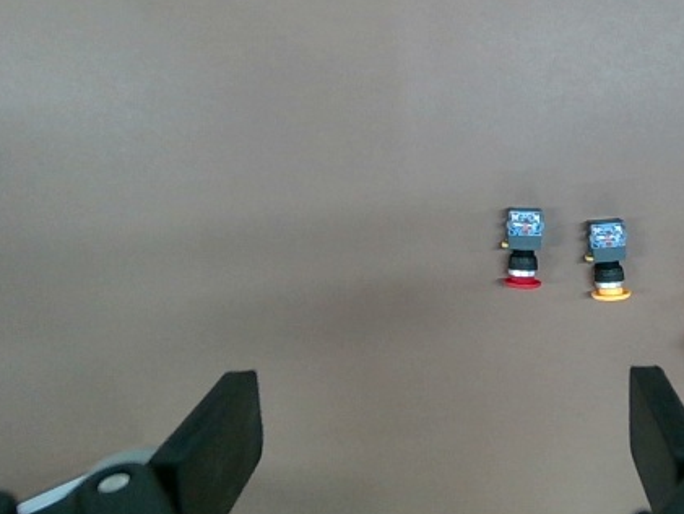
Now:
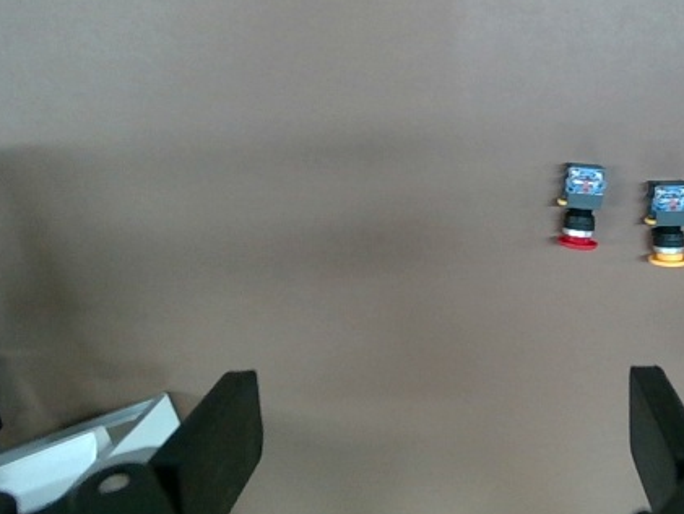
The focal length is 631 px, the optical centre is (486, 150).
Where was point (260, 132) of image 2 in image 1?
[225, 194]
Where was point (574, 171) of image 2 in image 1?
[513, 215]
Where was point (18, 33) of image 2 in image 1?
[5, 115]
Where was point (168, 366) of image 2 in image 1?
[143, 423]
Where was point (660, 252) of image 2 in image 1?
[601, 288]
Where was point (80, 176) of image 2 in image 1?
[60, 243]
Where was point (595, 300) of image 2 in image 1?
[545, 337]
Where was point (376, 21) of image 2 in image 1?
[326, 88]
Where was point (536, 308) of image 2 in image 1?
[490, 348]
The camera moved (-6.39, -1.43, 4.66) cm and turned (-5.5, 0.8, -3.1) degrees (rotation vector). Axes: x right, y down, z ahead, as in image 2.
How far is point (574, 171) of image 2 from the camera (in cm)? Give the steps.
Match in image 1: (513, 215)
Lens distortion: small
Corrected for the turn = (513, 215) rotated by (5.5, -0.8, 3.1) degrees = (502, 155)
Parallax in x = 502 - 574 = -72 px
Pixels from centre = 502 - 486 = 16 px
Depth = (focal length * move right - pixels from centre * move ahead) / parallax = (631 * (-6.39) - 16 * 4.66) / (-72) = (-4032.09 - 74.56) / (-72) = -4106.65 / (-72) = 57.0 cm
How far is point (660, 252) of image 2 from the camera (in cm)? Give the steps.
Match in image 1: (601, 288)
Lens distortion: small
Corrected for the turn = (601, 288) rotated by (5.5, -0.8, 3.1) degrees = (584, 231)
Parallax in x = 584 - 660 = -76 px
Pixels from centre = 584 - 486 = 98 px
Depth = (focal length * move right - pixels from centre * move ahead) / parallax = (631 * (-6.39) - 98 * 4.66) / (-76) = (-4032.09 - 456.68) / (-76) = -4488.77 / (-76) = 59.1 cm
